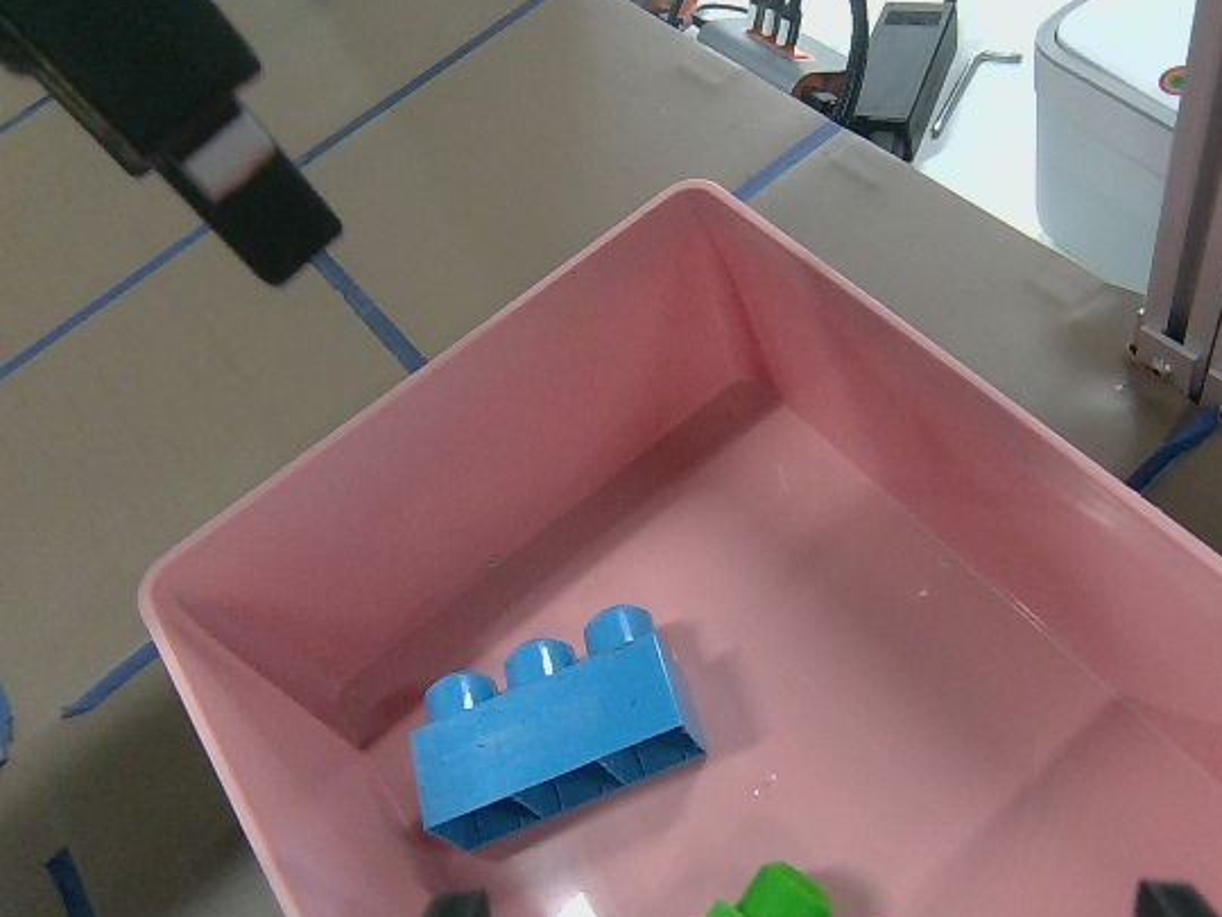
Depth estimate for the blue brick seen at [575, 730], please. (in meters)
0.358 m from the camera.
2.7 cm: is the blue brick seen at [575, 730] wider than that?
yes
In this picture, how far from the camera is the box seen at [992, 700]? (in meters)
Depth: 0.363 m.
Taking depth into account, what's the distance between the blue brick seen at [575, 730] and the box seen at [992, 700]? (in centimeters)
About 14.3 cm apart.
